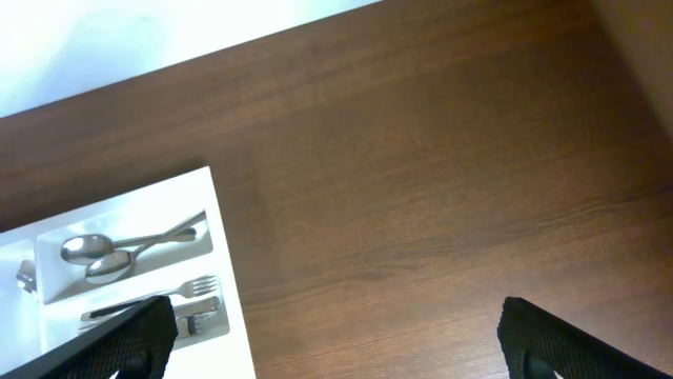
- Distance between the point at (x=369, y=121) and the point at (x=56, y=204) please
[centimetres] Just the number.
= 50.3
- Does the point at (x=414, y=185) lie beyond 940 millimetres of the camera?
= no
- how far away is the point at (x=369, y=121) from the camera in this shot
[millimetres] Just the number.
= 510
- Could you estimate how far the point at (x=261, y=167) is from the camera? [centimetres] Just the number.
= 50.8
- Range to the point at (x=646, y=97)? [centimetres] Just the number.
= 47.8
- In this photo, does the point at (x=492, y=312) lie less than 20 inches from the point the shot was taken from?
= yes
